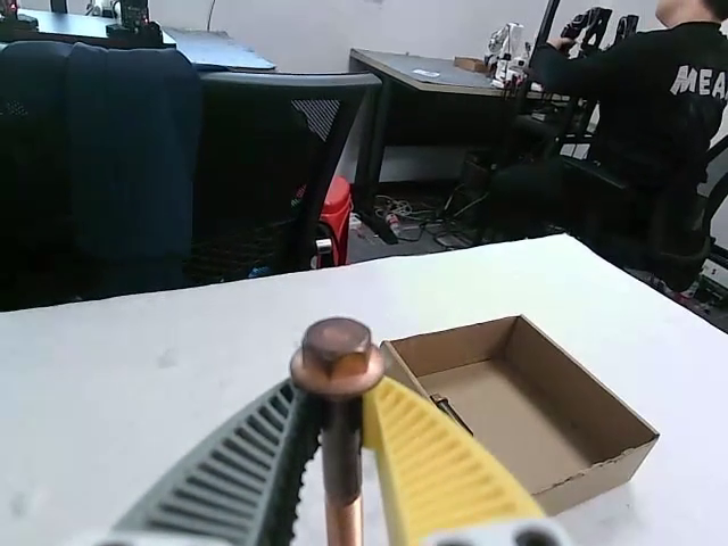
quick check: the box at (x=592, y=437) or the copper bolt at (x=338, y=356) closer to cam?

copper bolt

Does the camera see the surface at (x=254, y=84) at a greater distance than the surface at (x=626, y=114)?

no

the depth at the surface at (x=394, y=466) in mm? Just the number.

91

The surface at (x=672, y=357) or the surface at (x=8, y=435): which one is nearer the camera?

surface at (x=8, y=435)

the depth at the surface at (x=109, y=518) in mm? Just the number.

365

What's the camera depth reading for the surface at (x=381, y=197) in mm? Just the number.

2744

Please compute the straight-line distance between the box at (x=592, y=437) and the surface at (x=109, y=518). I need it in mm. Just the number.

417

